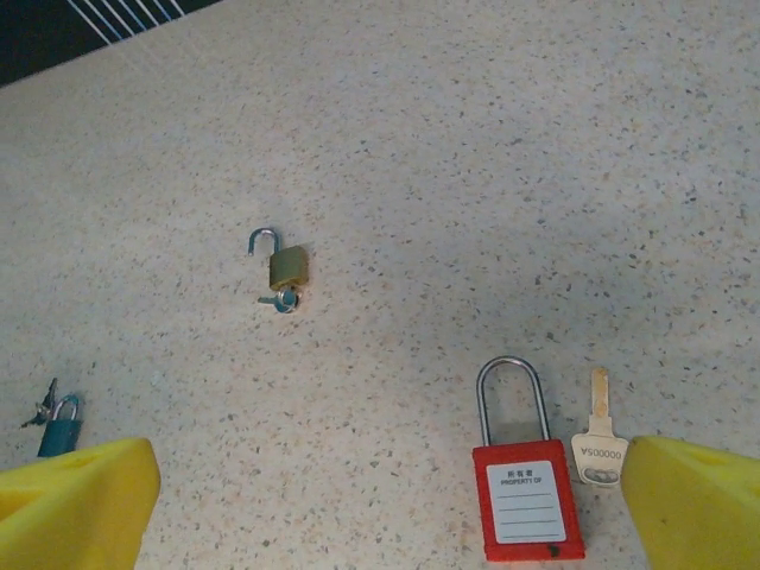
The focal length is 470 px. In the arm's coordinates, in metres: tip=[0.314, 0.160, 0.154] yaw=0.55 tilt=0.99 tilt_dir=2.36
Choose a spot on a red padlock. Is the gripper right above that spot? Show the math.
Red padlock: at (529, 511)
Where the gripper would land: (488, 500)
Gap right in the picture ~ 0.016 m
Gap up in the picture ~ -0.004 m
Picture right, in the arm's axes = (cos(yaw), sin(yaw)) = (cos(0.55), sin(0.55)) = (0.853, 0.523)
Picture up, in the arm's axes = (-sin(yaw), cos(yaw)) = (-0.523, 0.853)
Move = gap right * picture right + gap up * picture up = 0.016 * (0.853, 0.523) + (-0.004) * (-0.523, 0.853) = (0.016, 0.005) m
Target = tip + move = (0.314, 0.160) + (0.016, 0.005) = (0.330, 0.165) m
Distance to move = sqrt(0.016**2 + 0.005**2) = 0.017 m
Lined up (within 0.02 m)? 0.017 < 0.02, so yes
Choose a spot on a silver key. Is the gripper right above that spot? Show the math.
Silver key: at (600, 445)
Where the gripper would land: (488, 500)
Gap right in the picture ~ 0.049 m
Gap up in the picture ~ 0.022 m
Picture right, in the arm's axes = (cos(yaw), sin(yaw)) = (cos(0.55), sin(0.55)) = (0.853, 0.523)
Picture up, in the arm's axes = (-sin(yaw), cos(yaw)) = (-0.523, 0.853)
Move = gap right * picture right + gap up * picture up = 0.049 * (0.853, 0.523) + 0.022 * (-0.523, 0.853) = (0.030, 0.044) m
Target = tip + move = (0.314, 0.160) + (0.030, 0.044) = (0.344, 0.204) m
Distance to move = sqrt(0.030**2 + 0.044**2) = 0.053 m
Lined up (within 0.02 m)? 0.053 >= 0.02, so no
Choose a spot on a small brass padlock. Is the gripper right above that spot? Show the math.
Small brass padlock: at (287, 266)
Where the gripper would land: (488, 500)
Gap right in the picture ~ -0.113 m
Gap up in the picture ~ 0.141 m
Picture right, in the arm's axes = (cos(yaw), sin(yaw)) = (cos(0.55), sin(0.55)) = (0.853, 0.523)
Picture up, in the arm's axes = (-sin(yaw), cos(yaw)) = (-0.523, 0.853)
Move = gap right * picture right + gap up * picture up = -0.113 * (0.853, 0.523) + 0.141 * (-0.523, 0.853) = (-0.170, 0.061) m
Target = tip + move = (0.314, 0.160) + (-0.170, 0.061) = (0.144, 0.221) m
Distance to move = sqrt((-0.170)**2 + 0.061**2) = 0.181 m
Lined up (within 0.02 m)? 0.181 >= 0.02, so no
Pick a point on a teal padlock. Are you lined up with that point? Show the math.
Teal padlock: at (59, 430)
Where the gripper would land: (488, 500)
Gap right in the picture ~ -0.283 m
Gap up in the picture ~ 0.050 m
Picture right, in the arm's axes = (cos(yaw), sin(yaw)) = (cos(0.55), sin(0.55)) = (0.853, 0.523)
Picture up, in the arm's axes = (-sin(yaw), cos(yaw)) = (-0.523, 0.853)
Move = gap right * picture right + gap up * picture up = -0.283 * (0.853, 0.523) + 0.050 * (-0.523, 0.853) = (-0.268, -0.105) m
Target = tip + move = (0.314, 0.160) + (-0.268, -0.105) = (0.046, 0.055) m
Distance to move = sqrt((-0.268)**2 + (-0.105)**2) = 0.288 m
Lined up (within 0.02 m)? 0.288 >= 0.02, so no
